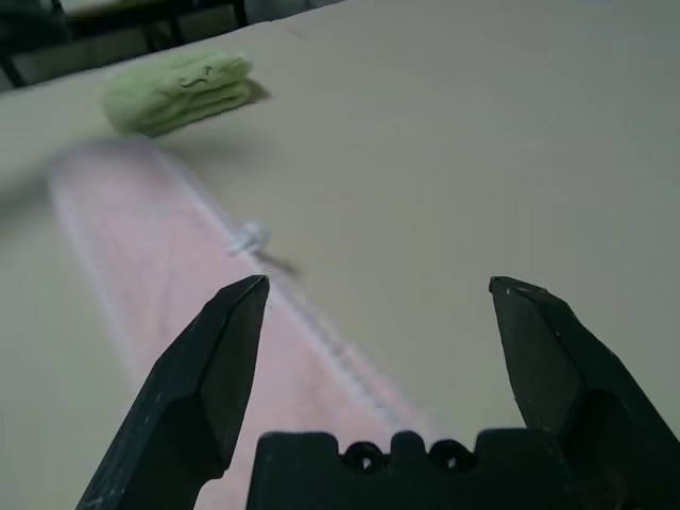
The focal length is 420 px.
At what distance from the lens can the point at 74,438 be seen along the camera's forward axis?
9.32 inches

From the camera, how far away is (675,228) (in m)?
0.343

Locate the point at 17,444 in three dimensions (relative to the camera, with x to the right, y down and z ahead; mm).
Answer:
(-180, 108, 235)

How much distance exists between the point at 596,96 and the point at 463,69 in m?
0.172

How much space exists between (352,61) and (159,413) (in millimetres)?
638

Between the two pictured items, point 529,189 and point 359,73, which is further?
point 359,73

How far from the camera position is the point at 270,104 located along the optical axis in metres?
0.528

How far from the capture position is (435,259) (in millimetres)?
328

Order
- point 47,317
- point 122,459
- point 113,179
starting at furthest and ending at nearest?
point 113,179 → point 47,317 → point 122,459

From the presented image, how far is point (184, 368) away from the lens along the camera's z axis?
0.080 meters

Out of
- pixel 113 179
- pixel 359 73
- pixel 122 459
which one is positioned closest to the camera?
pixel 122 459

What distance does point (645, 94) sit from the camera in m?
0.513

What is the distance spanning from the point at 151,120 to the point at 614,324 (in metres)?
0.500

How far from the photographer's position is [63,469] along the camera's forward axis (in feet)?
0.738

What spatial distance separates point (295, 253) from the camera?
1.107 feet

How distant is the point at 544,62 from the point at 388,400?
570 mm

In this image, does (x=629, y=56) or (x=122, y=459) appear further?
(x=629, y=56)

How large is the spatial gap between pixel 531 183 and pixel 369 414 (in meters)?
0.277

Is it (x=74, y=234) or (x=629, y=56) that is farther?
(x=629, y=56)

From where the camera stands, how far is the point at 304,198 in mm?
389

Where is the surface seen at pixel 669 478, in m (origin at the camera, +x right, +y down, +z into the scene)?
(0.050, 0.033, 0.062)

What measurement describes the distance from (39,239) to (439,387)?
351 millimetres

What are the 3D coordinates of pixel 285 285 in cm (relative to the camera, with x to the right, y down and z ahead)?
(-3.6, 2.3, 31.4)
